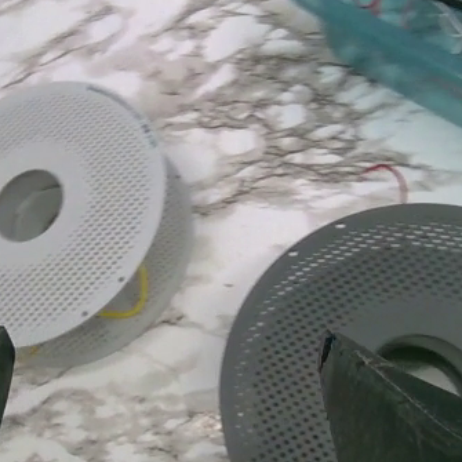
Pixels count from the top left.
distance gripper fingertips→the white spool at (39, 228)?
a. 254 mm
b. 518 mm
a.
